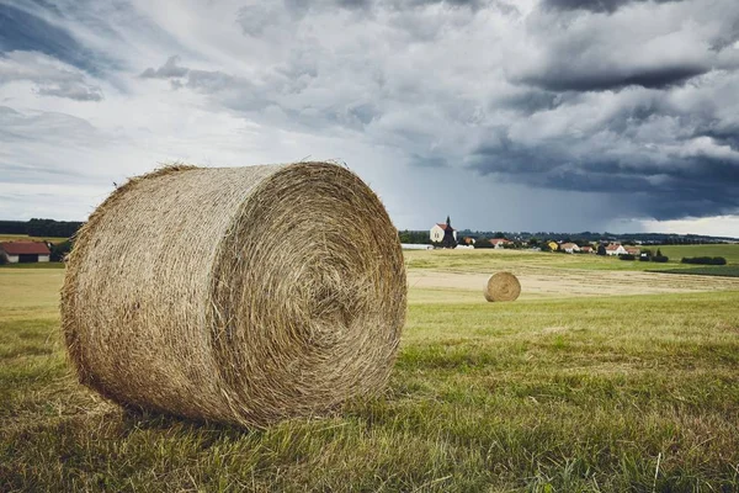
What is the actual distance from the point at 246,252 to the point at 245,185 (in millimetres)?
567

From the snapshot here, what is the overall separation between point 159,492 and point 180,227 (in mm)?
2393

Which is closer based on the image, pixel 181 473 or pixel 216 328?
pixel 181 473

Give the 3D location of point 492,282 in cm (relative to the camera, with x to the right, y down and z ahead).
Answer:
(510, 151, 2548)

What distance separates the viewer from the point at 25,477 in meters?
3.58

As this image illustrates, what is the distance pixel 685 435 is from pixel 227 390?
10.8 ft

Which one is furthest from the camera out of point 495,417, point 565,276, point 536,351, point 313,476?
point 565,276

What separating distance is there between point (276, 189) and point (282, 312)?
109 cm

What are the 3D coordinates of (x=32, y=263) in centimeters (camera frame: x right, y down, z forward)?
(-1970, 97, 3581)

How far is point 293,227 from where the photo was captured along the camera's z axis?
18.7 feet

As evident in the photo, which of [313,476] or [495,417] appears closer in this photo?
[313,476]

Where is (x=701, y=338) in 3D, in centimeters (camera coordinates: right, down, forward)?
(502, 139, 926)

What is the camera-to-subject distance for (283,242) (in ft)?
18.2

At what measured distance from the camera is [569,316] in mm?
14016

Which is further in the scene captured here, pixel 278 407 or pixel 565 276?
pixel 565 276

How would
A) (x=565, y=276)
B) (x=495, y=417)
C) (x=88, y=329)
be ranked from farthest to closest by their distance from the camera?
1. (x=565, y=276)
2. (x=88, y=329)
3. (x=495, y=417)

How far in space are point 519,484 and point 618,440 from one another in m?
0.92

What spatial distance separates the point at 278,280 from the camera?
5.46 m

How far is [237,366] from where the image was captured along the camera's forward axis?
4.93 m

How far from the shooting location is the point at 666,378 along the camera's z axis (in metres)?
6.46

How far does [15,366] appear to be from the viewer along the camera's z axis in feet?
23.6

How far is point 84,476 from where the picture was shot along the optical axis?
3.61 metres

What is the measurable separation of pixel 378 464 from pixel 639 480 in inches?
59.3
